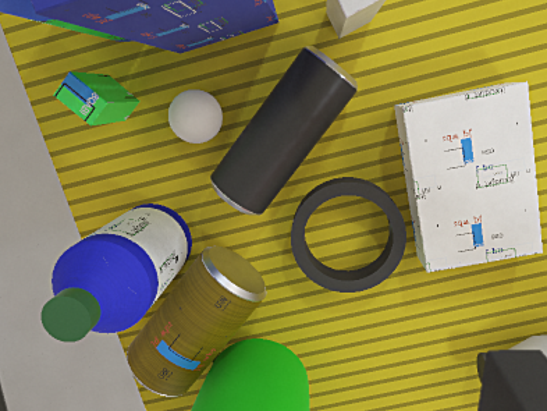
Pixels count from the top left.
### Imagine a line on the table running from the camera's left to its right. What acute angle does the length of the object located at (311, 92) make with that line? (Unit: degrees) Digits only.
53

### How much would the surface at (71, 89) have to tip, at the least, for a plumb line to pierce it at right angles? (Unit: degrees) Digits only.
0

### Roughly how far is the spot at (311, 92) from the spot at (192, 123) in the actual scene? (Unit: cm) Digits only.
9

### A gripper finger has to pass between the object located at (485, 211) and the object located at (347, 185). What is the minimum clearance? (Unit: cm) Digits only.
1

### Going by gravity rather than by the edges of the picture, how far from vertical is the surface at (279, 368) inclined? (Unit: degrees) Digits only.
2

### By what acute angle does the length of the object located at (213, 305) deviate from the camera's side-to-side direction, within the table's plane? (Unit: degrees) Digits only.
53

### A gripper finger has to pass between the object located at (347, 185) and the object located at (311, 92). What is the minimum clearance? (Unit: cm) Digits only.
2

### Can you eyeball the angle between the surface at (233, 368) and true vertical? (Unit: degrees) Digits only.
2

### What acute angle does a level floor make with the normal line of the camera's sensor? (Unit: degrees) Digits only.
75

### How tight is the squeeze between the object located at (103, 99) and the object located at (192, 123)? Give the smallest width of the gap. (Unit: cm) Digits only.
3

